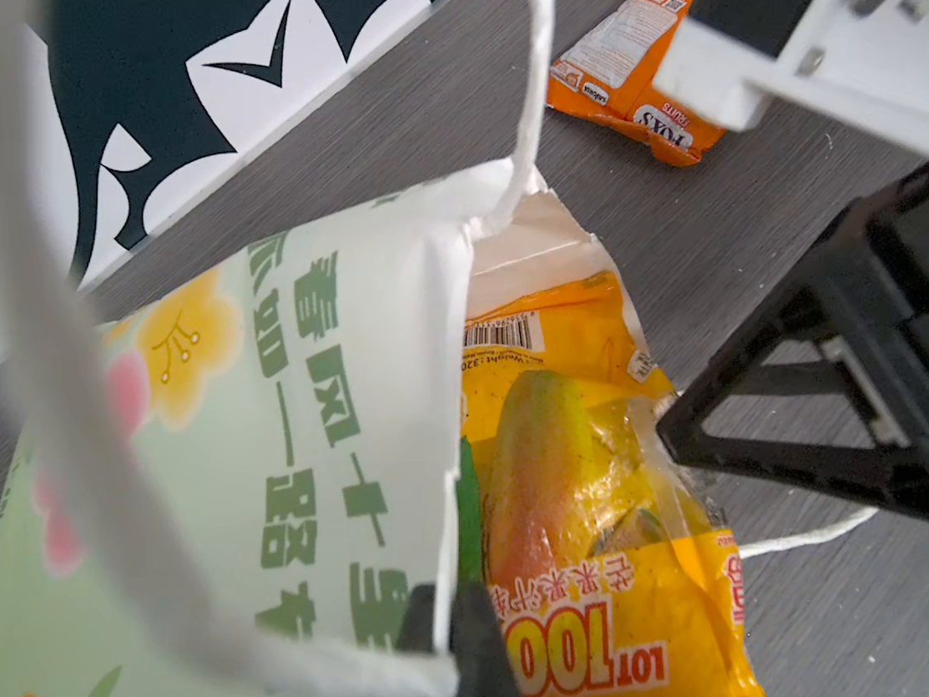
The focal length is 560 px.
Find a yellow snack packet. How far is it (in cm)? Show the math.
Position in the image: (610, 567)
Edges: (482, 572), (695, 498)
Size in pixels = √((695 − 482)² + (572 − 498)²) = 225 px
True size ≈ 8.1 cm
Distance = focal length × true size / size in pixels = 560 × 8.1 / 225 = 20.2 cm
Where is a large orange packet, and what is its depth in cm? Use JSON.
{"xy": [599, 87], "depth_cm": 38.0}
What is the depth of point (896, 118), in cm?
13.7
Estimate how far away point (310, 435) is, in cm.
13.0
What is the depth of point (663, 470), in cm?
20.7
